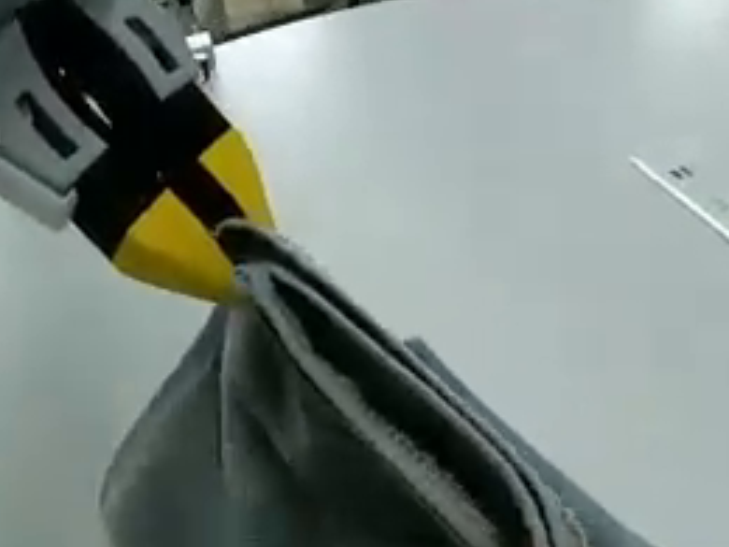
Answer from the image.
Depth check: is the surface at column 663, row 256 in front of the surface at column 584, row 107 from the camera's point of view?
Yes
distance camera the surface at column 657, row 273
No need to be exact.
32 centimeters
How far is the surface at column 528, row 91 from me, looking through this camera? No need to be exact.
50 centimeters
